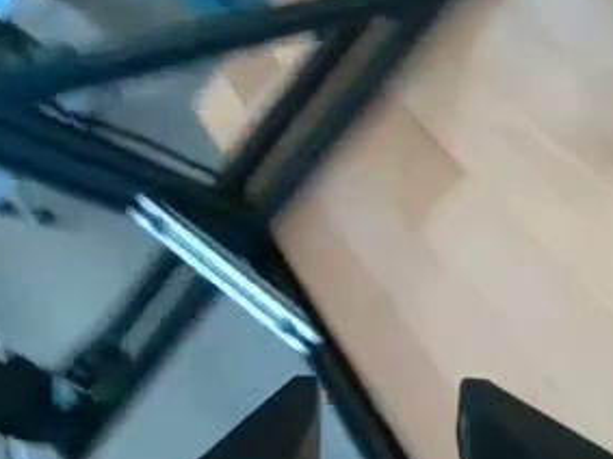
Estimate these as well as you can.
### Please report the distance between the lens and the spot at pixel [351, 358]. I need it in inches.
18.5in.

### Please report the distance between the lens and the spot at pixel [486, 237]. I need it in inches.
16.7in.

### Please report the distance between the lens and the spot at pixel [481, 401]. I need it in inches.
3.7in.

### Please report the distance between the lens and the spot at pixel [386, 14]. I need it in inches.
19.4in.

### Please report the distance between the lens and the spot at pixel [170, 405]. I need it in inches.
75.4in.

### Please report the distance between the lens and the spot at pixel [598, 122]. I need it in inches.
15.6in.

